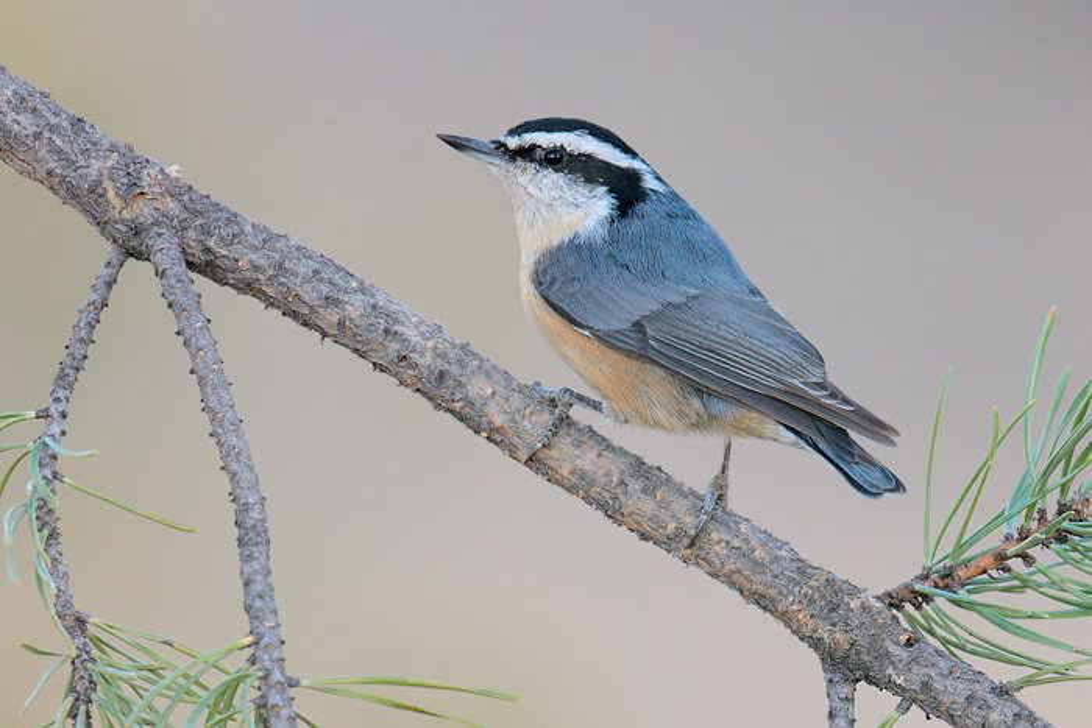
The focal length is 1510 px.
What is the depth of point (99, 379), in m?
0.354
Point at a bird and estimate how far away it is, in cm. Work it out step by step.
Position in the image: (662, 309)
Endpoints: (442, 136), (877, 496)
Apparent span = √((877 - 442)² + (496 - 136)²) = 565 px
Actual span ≈ 10.6 cm
Depth = focal length · actual span / apparent span = 1510 · 10.6 / 565 = 28.3 cm
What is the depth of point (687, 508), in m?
0.223
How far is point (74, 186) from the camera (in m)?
0.212
